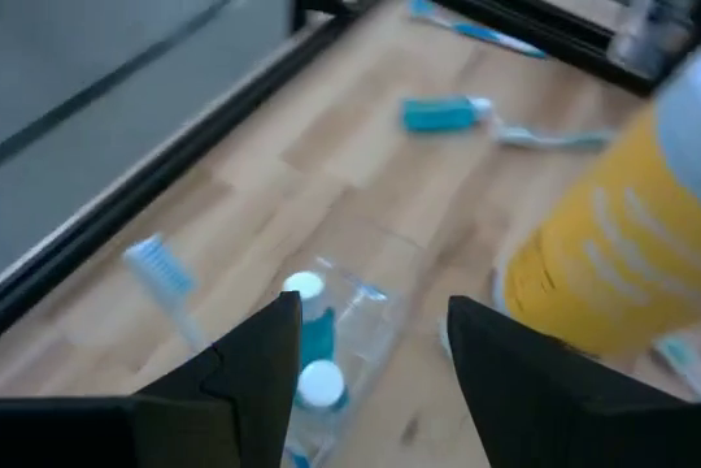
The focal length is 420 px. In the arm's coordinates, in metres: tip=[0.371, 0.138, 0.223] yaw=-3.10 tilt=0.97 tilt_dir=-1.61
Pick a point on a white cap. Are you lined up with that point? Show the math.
White cap: at (321, 388)
Going straight down, the gripper lands at: (317, 449)
Offset right in the picture ≈ -0.005 m
Offset up in the picture ≈ 0.014 m
Picture right, in the arm's axes = (cos(yaw), sin(yaw)) = (cos(-3.10), sin(-3.10)) = (-0.999, -0.042)
Picture up, in the arm's axes = (-sin(yaw), cos(yaw)) = (0.042, -0.999)
Move = offset right × picture right + offset up × picture up = -0.005 × (-0.999, -0.042) + 0.014 × (0.042, -0.999) = (0.006, -0.014) m
New position = tip + move = (0.371, 0.138) + (0.006, -0.014) = (0.377, 0.124) m
Length of the move = √(0.006² + (-0.014)²) = 0.015 m
Lined up (within 0.02 m)? 0.015 < 0.02, so yes
